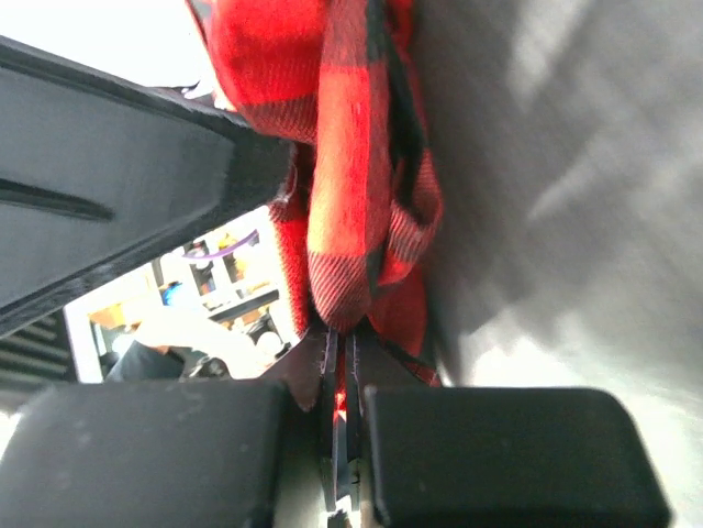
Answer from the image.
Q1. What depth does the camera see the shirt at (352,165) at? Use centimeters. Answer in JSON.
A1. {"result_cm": 8.9}

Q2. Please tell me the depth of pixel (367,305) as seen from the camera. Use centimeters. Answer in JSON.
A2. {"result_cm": 11.1}

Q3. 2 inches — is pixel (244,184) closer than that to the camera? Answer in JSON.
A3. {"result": false}

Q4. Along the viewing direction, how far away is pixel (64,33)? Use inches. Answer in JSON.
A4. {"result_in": 25.5}

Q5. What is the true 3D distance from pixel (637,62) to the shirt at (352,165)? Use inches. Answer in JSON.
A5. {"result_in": 2.0}

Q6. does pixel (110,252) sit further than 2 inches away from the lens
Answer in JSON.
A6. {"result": true}

